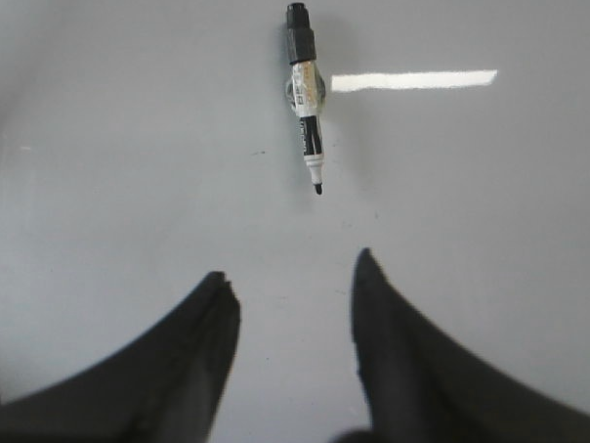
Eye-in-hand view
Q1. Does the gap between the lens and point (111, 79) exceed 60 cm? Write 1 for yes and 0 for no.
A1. 0

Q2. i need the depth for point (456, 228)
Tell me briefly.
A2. The camera sees point (456, 228) at a depth of 38.5 cm.

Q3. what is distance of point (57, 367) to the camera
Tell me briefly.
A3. Point (57, 367) has a depth from the camera of 41.2 cm.

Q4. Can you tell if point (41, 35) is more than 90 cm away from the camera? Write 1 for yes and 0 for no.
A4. 0

